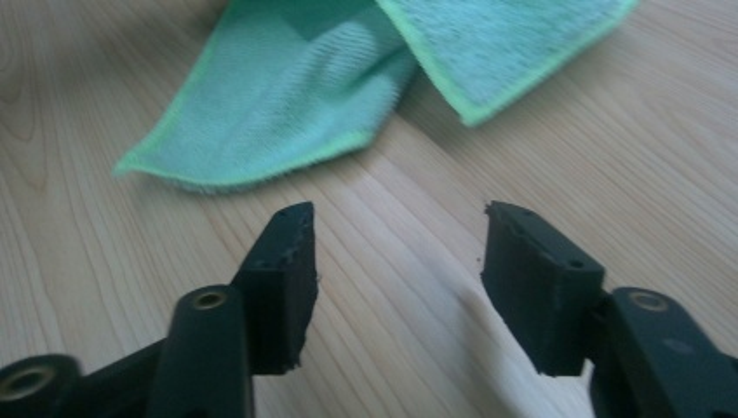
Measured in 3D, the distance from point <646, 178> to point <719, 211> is 2.4 centimeters.
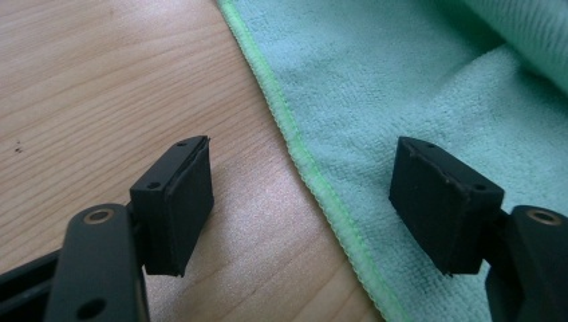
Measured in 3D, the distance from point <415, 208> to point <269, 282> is 5.1 centimeters.
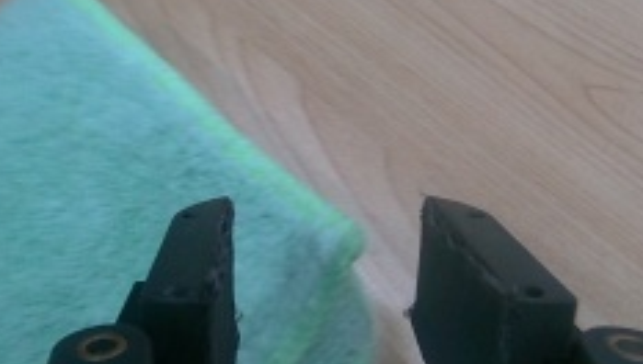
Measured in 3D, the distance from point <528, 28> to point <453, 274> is 10.8 centimeters.
